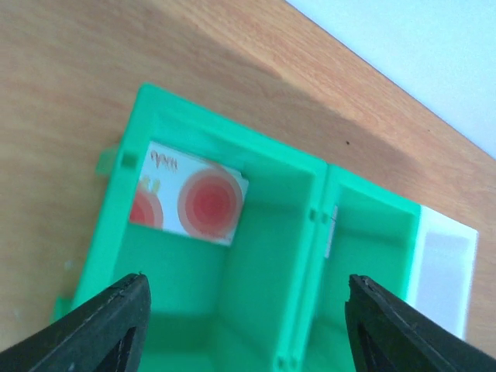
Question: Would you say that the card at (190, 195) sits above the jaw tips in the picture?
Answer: yes

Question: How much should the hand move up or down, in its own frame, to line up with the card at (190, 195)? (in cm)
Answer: down by 3.0cm

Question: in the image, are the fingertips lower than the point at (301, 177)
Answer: yes

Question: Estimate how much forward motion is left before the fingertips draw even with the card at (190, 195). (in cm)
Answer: approximately 12.0cm

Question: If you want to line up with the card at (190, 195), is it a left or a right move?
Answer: left

